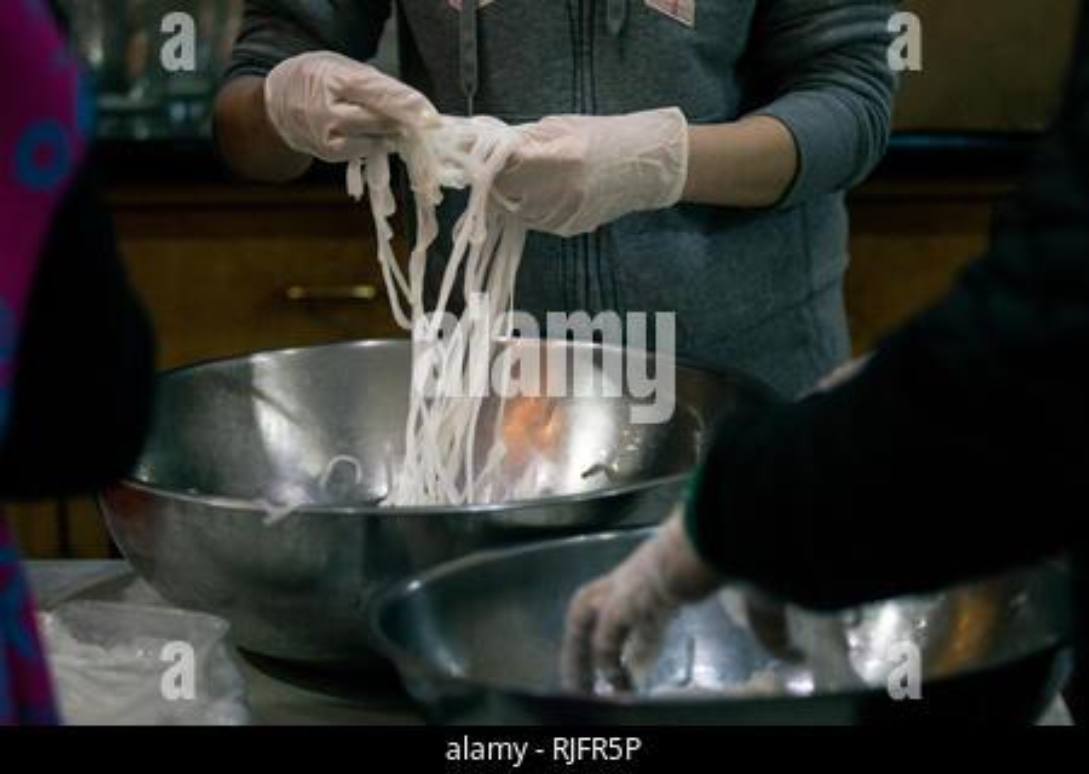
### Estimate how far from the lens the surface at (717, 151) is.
Approximately 1.78 m

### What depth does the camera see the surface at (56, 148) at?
Approximately 1.03 m

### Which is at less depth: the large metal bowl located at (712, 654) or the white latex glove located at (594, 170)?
The large metal bowl

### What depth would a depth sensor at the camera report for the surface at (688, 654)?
Approximately 1.36 m

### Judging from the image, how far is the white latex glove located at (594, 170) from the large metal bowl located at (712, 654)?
Approximately 0.48 m

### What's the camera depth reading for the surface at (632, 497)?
Approximately 1.40 m

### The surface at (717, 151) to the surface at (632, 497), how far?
Approximately 0.47 m

